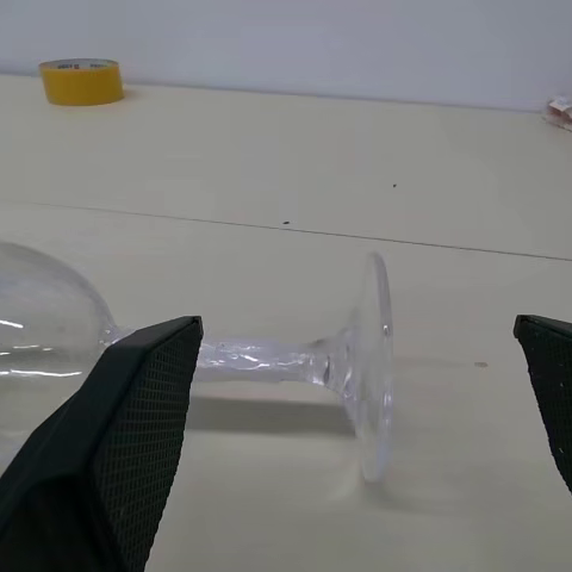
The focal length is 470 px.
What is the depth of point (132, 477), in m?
0.067
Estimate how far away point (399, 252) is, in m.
0.302
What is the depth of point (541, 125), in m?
0.596
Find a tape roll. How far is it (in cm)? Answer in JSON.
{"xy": [98, 74], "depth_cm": 57.8}
